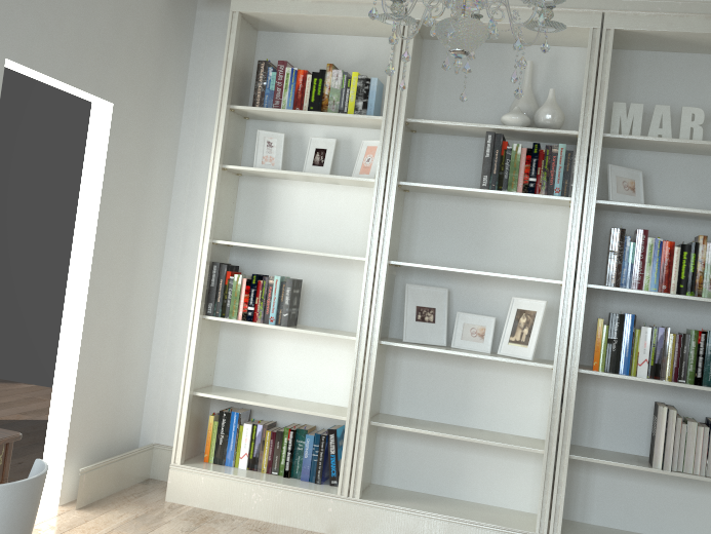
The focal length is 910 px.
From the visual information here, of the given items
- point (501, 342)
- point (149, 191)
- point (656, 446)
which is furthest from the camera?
point (149, 191)

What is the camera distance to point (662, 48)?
15.2ft

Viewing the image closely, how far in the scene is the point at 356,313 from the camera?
16.4 feet

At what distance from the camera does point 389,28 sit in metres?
4.83

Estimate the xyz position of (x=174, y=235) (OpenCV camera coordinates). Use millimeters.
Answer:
(-1052, -183, 5268)

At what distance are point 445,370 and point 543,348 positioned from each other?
52 centimetres

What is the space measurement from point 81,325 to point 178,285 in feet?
2.82

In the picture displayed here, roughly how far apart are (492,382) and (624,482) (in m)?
0.80

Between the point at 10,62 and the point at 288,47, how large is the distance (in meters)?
1.85

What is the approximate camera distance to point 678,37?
4408mm

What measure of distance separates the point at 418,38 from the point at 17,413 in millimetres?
4004

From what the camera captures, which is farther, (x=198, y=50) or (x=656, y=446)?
(x=198, y=50)

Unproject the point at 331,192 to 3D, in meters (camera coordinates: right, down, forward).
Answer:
(-0.13, -0.42, 5.07)

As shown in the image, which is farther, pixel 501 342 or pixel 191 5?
pixel 191 5

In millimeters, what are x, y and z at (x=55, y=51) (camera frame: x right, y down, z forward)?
(-1327, -951, 3946)

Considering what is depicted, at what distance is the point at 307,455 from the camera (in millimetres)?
4812

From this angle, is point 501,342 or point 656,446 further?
point 501,342

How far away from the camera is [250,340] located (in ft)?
16.9

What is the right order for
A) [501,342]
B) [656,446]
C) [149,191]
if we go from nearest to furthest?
[656,446], [501,342], [149,191]

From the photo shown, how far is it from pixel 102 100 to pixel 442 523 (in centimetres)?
265

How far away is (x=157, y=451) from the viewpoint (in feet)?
17.2

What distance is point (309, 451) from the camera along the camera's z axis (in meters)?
4.81

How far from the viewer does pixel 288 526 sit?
4661 millimetres
